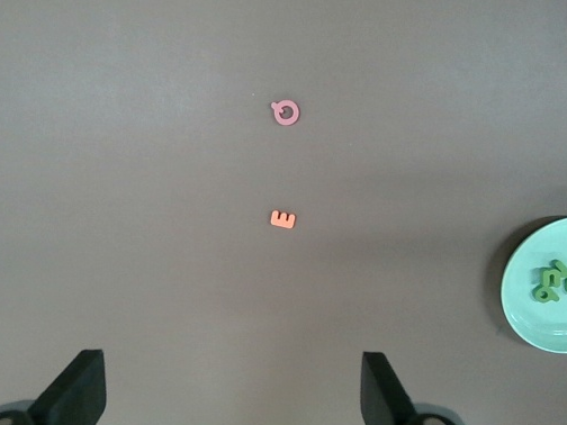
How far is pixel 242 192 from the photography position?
607 mm

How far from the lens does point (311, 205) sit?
0.61 metres

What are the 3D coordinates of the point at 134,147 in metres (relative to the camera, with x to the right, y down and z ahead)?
(-0.207, -0.090, 0.594)

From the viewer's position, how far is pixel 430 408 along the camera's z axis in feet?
2.22

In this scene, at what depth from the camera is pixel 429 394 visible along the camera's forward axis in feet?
2.21

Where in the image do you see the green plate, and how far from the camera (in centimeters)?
(529, 314), 63.9 centimeters

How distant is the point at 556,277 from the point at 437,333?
7.04 inches

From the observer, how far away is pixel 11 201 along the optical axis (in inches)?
23.90

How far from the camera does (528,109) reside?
590mm

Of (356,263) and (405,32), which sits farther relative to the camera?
(356,263)

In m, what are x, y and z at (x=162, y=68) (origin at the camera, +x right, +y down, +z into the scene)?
(-0.162, -0.193, 0.572)

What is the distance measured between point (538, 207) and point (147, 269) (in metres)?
0.56

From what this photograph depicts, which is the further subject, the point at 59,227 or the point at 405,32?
the point at 59,227

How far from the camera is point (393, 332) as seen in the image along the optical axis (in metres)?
0.65

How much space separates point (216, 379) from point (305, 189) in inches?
12.75

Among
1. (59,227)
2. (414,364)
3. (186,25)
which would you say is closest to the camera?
(186,25)

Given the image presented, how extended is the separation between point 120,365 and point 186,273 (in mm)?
187

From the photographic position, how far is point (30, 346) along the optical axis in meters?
0.65
